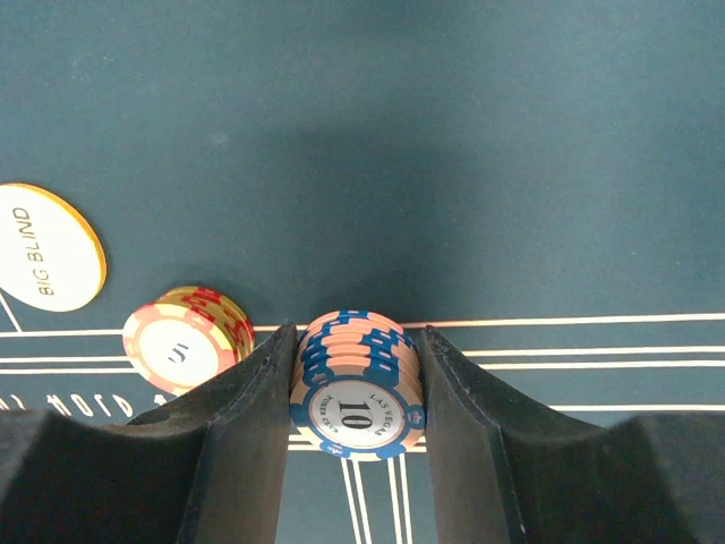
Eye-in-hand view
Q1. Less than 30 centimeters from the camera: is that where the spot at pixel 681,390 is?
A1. yep

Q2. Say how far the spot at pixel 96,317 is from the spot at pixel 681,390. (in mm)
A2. 218 millimeters

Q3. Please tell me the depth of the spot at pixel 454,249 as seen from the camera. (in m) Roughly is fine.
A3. 0.14 meters

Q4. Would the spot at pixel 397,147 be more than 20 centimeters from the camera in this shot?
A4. nope

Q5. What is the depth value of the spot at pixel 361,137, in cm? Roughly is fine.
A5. 13 centimeters

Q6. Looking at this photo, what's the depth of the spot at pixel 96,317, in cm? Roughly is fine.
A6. 17 centimeters

